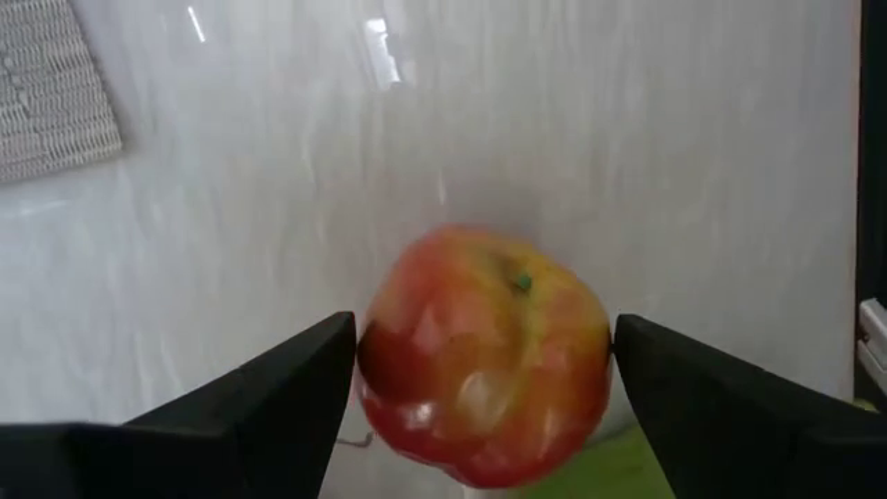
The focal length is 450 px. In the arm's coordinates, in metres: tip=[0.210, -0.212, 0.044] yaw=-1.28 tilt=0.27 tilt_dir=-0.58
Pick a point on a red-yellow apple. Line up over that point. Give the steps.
Red-yellow apple: at (415, 362)
Where the gripper would land: (489, 331)
Error right in the picture ~ -0.020 m
Error up in the picture ~ -0.001 m
Picture right, in the arm's axes = (cos(yaw), sin(yaw)) = (cos(-1.28), sin(-1.28)) = (0.287, -0.958)
Picture up, in the arm's axes = (-sin(yaw), cos(yaw)) = (0.958, 0.287)
Move = error right * picture right + error up * picture up = -0.020 * (0.287, -0.958) + (-0.001) * (0.958, 0.287) = (-0.007, 0.019) m
New position = tip + move = (0.210, -0.212) + (-0.007, 0.019) = (0.203, -0.193) m
Distance to move = sqrt((-0.007)**2 + 0.019**2) = 0.02025 m
Already lined up (within 0.02 m)? 0.02025 >= 0.02, so no
